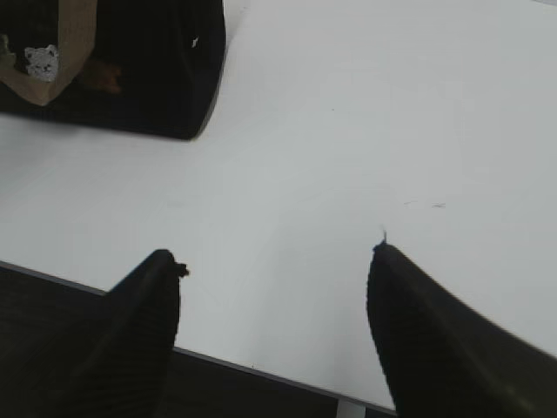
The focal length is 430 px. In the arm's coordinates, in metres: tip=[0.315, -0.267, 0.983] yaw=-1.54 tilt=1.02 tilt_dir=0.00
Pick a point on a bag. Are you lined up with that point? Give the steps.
Bag: at (47, 35)
Spot straight below the gripper: (255, 400)
Error right in the picture ≈ -0.168 m
Error up in the picture ≈ 0.248 m
Picture right, in the arm's axes = (cos(yaw), sin(yaw)) = (cos(-1.54), sin(-1.54)) = (0.031, -1.000)
Picture up, in the arm's axes = (-sin(yaw), cos(yaw)) = (1.000, 0.031)
Move = error right × picture right + error up × picture up = -0.168 × (0.031, -1.000) + 0.248 × (1.000, 0.031) = (0.243, 0.176) m
Target = tip + move = (0.315, -0.267) + (0.243, 0.176) = (0.558, -0.091) m
Length of the move = √(0.243² + 0.176²) = 0.300 m
Lined up (within 0.02 m)? 0.300 ≥ 0.02, so no
